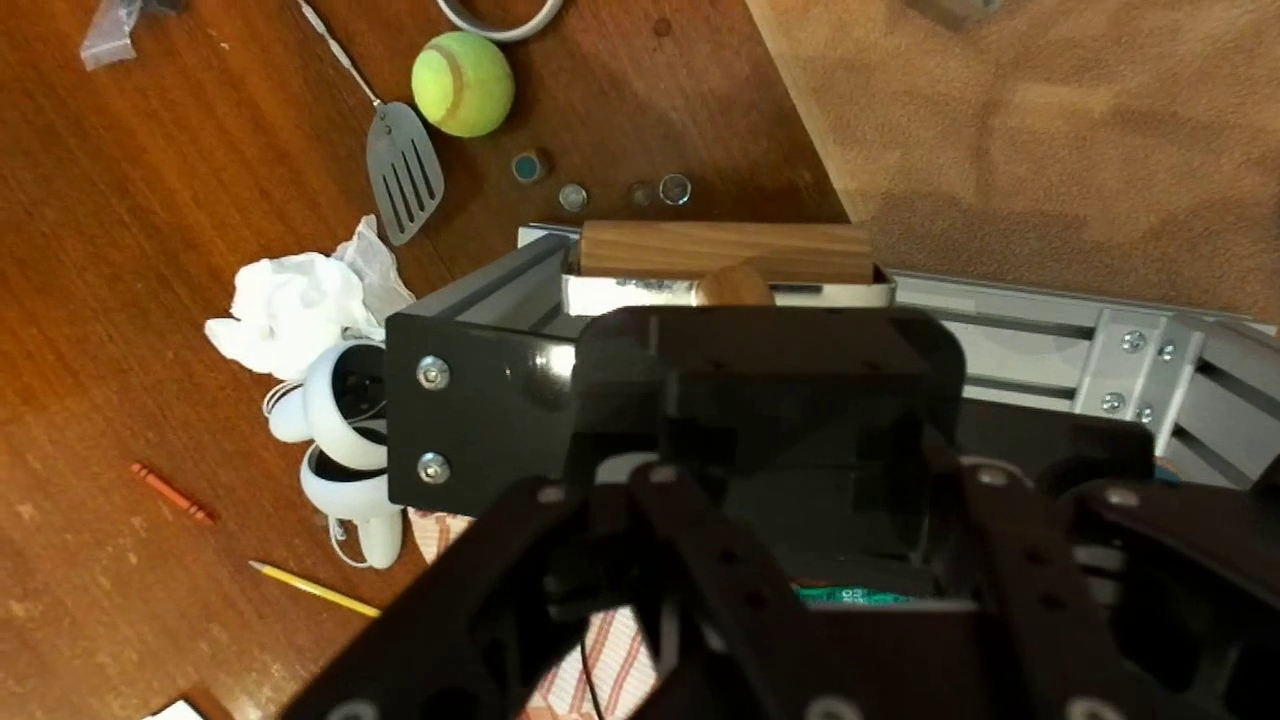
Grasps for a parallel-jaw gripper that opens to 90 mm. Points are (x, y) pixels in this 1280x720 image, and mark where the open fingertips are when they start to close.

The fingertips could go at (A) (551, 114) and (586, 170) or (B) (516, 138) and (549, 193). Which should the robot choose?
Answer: B

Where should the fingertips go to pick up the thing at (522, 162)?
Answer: [[528, 136], [538, 195]]

